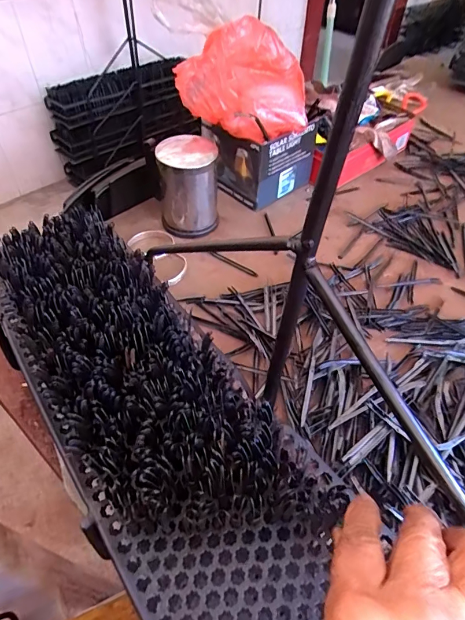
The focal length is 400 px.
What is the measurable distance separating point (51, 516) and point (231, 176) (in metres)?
0.764

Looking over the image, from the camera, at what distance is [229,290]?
505mm

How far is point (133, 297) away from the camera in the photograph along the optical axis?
0.333 metres

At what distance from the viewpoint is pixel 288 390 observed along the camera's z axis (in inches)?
15.94

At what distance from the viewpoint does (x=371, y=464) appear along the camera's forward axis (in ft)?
1.117

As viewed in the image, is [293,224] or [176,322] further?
[293,224]

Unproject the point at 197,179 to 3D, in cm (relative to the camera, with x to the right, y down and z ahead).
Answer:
(-4.5, -16.9, 51.5)

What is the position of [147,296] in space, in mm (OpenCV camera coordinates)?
(-71, -11, 336)

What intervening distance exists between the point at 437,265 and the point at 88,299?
1.516 feet

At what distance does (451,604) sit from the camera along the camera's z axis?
14.8 cm

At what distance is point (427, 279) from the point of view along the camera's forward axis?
0.532 metres

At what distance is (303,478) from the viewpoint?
261 mm

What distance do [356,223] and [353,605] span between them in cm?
54.7

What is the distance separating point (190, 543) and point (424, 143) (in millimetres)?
789

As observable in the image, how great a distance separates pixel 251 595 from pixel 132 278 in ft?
0.818

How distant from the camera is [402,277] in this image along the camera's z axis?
53.6cm

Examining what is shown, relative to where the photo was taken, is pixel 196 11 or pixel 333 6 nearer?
pixel 196 11

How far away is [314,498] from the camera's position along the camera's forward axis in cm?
25.4

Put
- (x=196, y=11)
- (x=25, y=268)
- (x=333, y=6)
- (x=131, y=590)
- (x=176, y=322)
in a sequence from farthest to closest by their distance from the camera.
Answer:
(x=333, y=6) → (x=196, y=11) → (x=25, y=268) → (x=176, y=322) → (x=131, y=590)

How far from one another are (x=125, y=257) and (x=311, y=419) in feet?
0.756

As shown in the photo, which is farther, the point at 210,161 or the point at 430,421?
the point at 210,161

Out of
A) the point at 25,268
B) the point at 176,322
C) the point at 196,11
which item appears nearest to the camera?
the point at 176,322

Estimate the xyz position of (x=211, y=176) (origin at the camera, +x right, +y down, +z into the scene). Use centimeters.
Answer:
(-2.8, -17.7, 52.8)
